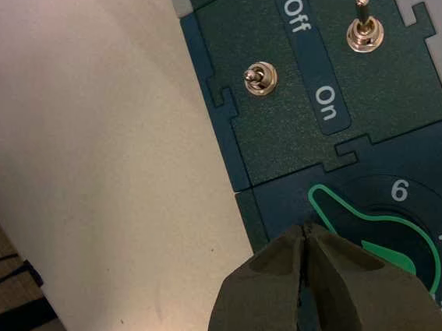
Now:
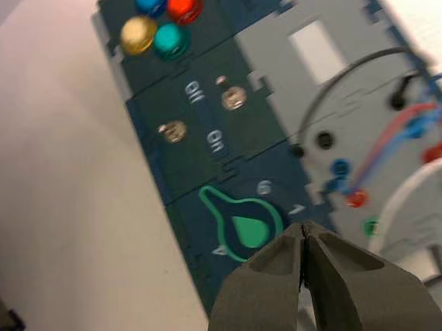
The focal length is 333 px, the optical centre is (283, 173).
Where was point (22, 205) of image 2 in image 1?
[32, 140]
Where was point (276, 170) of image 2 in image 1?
[424, 166]
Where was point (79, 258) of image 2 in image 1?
[104, 221]
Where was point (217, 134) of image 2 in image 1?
[331, 92]
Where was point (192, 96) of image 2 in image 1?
[292, 21]
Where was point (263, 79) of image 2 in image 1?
[416, 8]
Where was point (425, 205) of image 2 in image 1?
out of view
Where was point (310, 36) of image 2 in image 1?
out of view
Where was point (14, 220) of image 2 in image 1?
[23, 158]
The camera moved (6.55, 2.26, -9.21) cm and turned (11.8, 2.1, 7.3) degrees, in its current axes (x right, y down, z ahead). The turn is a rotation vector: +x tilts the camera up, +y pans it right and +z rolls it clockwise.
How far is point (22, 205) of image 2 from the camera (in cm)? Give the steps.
In image 1: (32, 140)
Lens distortion: small
Without the rotation = (32, 140) rotated by (-11.8, -2.1, -7.3) degrees = (12, 243)
Disparity in y = 243 - 205 = 38 px
Pixels from centre = 243 - 173 = 70 px
Depth = (focal length * move down - pixels from centre * move ahead) / disparity = (333 * 2.26 - 70 * (-9.21)) / 38 = (752.58 - (-644.7)) / 38 = 1397.28 / 38 = 36.8 cm
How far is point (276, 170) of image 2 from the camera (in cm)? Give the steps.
In image 1: (424, 166)
Lens distortion: small
Without the rotation = (424, 166) rotated by (-11.8, -2.1, -7.3) degrees = (414, 217)
Disparity in x = 414 - 276 = 138 px
Pixels from centre = 414 - 283 = 131 px
Depth = (focal length * move right - pixels from centre * move ahead) / disparity = (333 * 6.55 - 131 * (-9.21)) / 138 = (2181.15 - (-1206.51)) / 138 = 3387.66 / 138 = 24.5 cm
